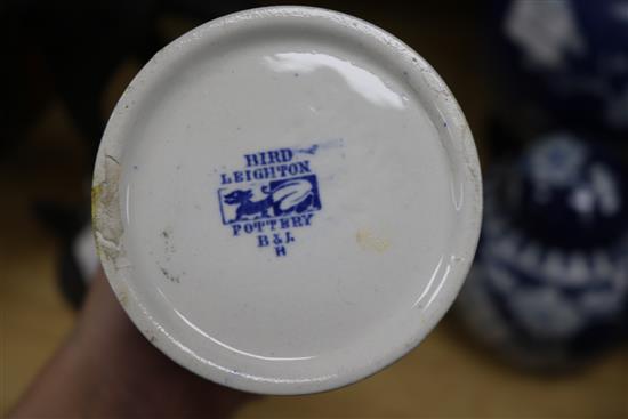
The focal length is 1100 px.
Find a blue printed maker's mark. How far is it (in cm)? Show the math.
Pixel: (270, 198)
Endpoints: (228, 226), (311, 169)
Span in the image = √((311 − 228)² + (226 − 169)²) = 101 px
Real span ≈ 2.3 cm
Depth = focal length × real span ÷ span in the image = 1100 × 2.3 ÷ 101 = 25.0 cm
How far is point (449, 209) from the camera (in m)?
0.25
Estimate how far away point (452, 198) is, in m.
0.25
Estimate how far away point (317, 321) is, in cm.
25.3
